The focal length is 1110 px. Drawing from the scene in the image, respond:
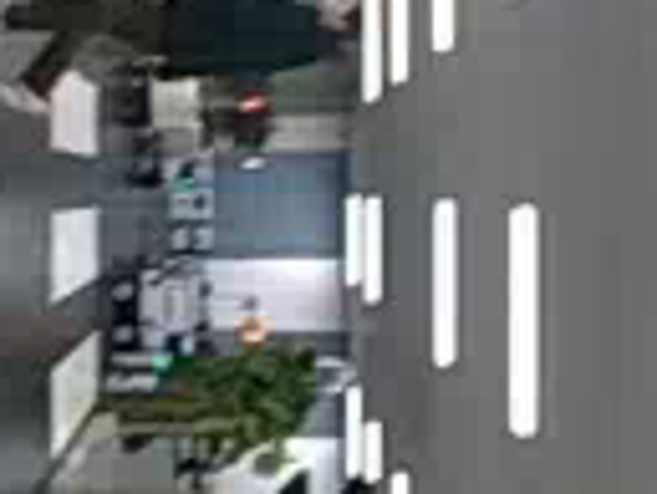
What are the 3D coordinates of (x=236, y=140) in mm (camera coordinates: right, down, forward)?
(-970, -1097, 11338)

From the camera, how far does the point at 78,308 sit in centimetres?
847.8

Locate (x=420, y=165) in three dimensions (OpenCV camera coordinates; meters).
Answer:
(0.631, -0.611, 8.460)

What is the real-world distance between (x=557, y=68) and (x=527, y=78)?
499 millimetres

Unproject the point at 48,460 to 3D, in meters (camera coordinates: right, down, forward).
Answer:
(-1.821, 1.391, 7.040)

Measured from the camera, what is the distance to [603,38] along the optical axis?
469.4 centimetres

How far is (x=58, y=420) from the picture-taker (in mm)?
7502

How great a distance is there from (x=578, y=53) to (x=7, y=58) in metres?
2.942

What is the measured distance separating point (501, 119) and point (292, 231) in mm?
5745

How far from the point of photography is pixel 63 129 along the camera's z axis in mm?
7741

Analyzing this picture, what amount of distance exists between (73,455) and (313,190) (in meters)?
4.722

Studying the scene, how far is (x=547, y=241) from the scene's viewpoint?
5502mm

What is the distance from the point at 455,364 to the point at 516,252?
172.9 cm

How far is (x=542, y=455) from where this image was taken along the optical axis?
5.588 meters

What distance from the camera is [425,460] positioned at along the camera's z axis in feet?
27.790

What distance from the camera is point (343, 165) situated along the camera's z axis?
1181.9cm

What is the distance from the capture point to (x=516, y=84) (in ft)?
19.460
